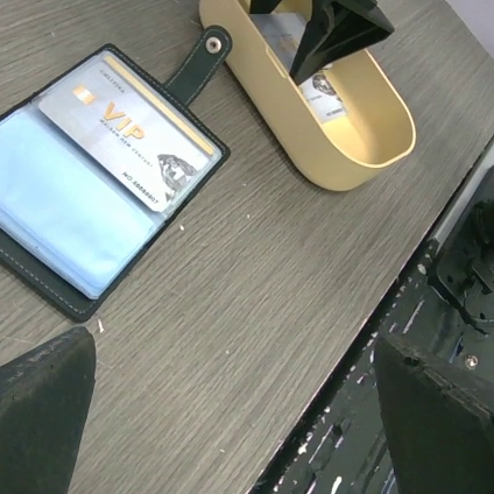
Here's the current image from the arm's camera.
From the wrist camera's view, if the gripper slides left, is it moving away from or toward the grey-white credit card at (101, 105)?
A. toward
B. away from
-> A
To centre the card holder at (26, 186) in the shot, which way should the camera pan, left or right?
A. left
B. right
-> A
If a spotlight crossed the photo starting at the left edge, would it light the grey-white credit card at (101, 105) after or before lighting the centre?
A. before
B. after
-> A
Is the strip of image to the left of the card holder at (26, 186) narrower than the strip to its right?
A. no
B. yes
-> B
